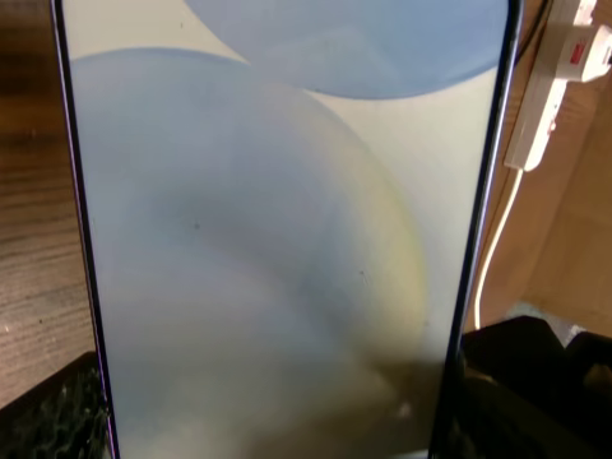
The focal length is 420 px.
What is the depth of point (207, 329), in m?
0.08
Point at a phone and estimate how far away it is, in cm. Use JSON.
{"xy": [283, 121], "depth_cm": 7.0}
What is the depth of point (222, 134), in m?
0.07
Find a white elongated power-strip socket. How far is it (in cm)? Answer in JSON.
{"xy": [543, 107], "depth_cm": 43.4}
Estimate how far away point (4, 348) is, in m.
0.16
